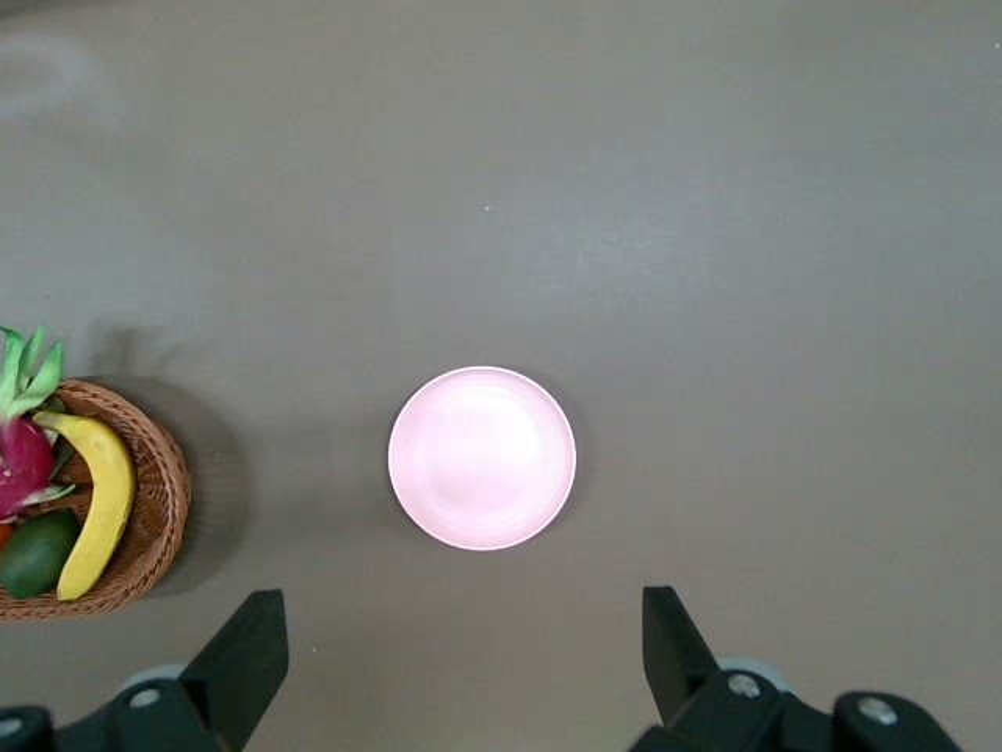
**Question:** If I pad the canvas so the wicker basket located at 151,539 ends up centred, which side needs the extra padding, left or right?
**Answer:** left

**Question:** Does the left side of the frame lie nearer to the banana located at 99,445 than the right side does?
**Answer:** yes

